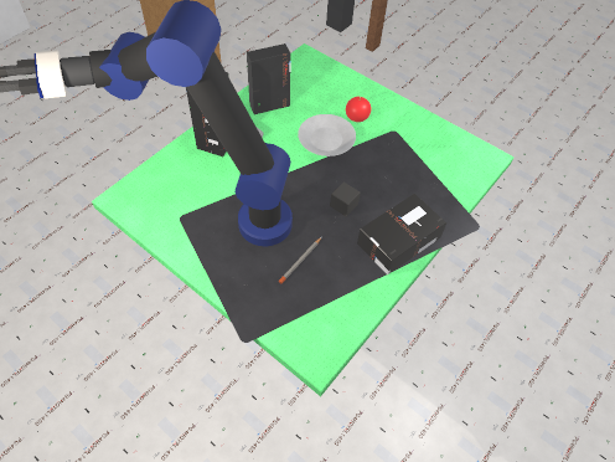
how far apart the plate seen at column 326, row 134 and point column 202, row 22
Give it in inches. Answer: 23.5
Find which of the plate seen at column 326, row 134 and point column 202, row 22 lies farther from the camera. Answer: plate seen at column 326, row 134
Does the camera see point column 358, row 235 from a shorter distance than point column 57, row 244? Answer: yes
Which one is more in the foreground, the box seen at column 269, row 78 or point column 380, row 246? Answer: point column 380, row 246
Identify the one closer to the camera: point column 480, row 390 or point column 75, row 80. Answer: point column 75, row 80
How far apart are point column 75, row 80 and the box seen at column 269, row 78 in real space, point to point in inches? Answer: 18.7
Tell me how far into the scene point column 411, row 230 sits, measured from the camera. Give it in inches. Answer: 45.9
